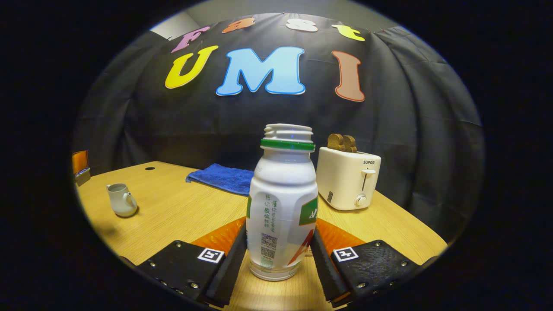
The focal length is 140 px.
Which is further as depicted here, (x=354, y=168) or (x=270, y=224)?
(x=354, y=168)

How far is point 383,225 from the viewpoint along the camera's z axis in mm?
216

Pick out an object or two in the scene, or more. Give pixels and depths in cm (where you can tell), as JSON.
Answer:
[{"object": "single white ceramic teapot", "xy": [122, 199]}, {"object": "wooden table", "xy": [173, 216], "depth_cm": 21.7}]

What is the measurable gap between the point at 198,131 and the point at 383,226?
2.402 feet

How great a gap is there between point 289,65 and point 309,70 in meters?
0.087

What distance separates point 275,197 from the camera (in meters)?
0.081

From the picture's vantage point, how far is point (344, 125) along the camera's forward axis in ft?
1.574

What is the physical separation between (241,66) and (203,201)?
1.913 ft

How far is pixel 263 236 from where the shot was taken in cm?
8.7

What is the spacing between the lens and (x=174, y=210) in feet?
0.786

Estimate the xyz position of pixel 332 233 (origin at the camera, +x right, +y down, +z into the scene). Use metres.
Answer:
(0.048, 0.074, 0.095)

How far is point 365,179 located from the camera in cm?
27.5

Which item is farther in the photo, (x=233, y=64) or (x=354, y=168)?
(x=233, y=64)

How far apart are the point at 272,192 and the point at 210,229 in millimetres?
226

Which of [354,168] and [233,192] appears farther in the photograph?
[233,192]

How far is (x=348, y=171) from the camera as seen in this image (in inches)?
11.05

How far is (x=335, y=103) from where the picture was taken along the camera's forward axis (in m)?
0.463

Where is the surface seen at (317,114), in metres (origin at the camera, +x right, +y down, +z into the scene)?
(0.151, -0.188, 0.473)
